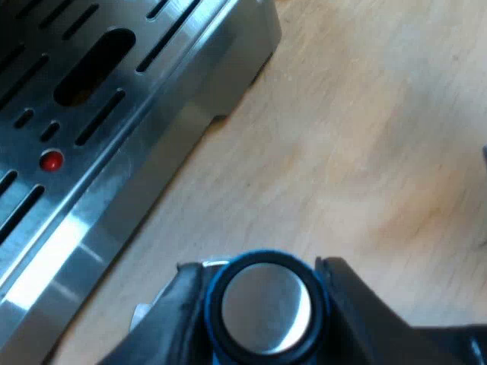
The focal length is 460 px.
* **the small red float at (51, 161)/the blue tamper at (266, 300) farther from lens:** the small red float
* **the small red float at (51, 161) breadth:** 1 centimetre
